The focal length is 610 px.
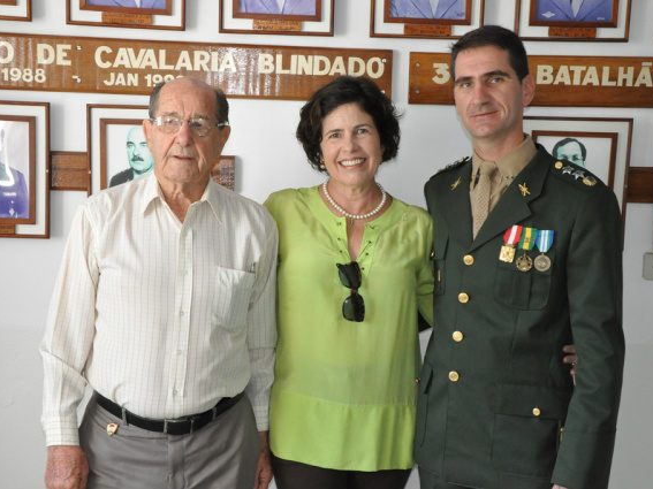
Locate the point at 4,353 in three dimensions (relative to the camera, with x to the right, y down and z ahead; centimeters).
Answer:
(-115, 39, 220)

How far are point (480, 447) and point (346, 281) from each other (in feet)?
1.70

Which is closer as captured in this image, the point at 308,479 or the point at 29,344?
the point at 308,479

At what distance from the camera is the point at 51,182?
2157 millimetres

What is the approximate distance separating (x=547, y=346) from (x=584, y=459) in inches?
10.1

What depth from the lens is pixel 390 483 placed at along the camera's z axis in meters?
1.65

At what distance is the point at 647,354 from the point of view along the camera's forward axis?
228cm

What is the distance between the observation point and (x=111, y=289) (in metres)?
1.47

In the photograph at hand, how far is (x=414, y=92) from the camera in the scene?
218cm

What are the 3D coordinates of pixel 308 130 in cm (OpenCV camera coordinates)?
(-5, -33, 179)

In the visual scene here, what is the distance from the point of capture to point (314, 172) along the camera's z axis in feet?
7.32

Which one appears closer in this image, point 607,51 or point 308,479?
point 308,479

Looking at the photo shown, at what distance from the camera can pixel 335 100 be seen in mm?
1696

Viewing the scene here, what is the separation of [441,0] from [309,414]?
1.48 metres

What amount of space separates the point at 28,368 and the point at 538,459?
1750 millimetres

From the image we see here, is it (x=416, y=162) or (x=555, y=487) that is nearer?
(x=555, y=487)

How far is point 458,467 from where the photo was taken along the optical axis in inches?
58.9

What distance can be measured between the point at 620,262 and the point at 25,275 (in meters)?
1.91

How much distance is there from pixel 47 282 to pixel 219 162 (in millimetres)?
748

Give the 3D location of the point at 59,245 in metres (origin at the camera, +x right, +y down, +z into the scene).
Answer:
(-0.95, 0.00, 2.20)

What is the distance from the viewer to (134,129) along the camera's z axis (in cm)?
215
